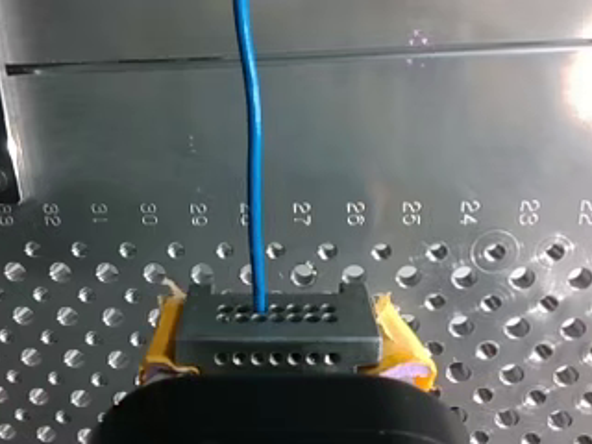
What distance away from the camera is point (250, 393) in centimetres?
7.2

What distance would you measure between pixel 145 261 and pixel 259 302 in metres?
0.125

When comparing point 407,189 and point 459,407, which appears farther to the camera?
point 459,407

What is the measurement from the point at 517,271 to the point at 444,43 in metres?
0.086

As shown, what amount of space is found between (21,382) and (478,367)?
0.645 feet

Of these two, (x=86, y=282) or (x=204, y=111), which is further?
(x=86, y=282)

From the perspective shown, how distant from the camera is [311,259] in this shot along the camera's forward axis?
8.44 inches

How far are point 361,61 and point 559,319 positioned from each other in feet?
0.393

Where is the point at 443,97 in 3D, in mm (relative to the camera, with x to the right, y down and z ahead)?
(50, -42, 194)

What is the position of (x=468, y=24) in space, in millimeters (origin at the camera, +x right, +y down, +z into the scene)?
(56, -64, 187)

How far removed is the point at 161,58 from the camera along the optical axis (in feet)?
0.650

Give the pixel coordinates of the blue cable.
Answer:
[250, 139]

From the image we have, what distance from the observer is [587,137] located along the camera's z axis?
0.194 m

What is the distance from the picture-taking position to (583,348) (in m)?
0.215

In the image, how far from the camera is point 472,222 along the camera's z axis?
205mm

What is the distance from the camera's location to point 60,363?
0.239m

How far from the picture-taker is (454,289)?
8.38 inches
